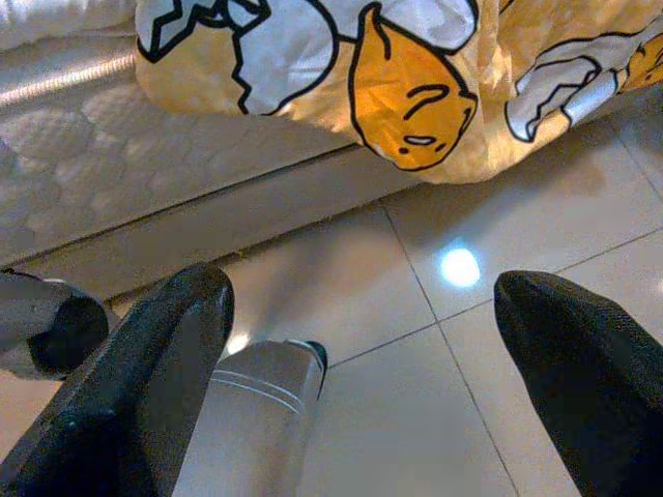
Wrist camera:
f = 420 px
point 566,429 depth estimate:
7.9 centimeters
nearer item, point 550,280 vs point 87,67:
Point 550,280
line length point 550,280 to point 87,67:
36.2 centimeters
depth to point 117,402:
5.7 centimeters
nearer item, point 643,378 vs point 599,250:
Point 643,378
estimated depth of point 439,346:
71.4 centimeters
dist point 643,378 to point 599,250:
84.5 centimeters
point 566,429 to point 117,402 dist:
7.8 centimeters
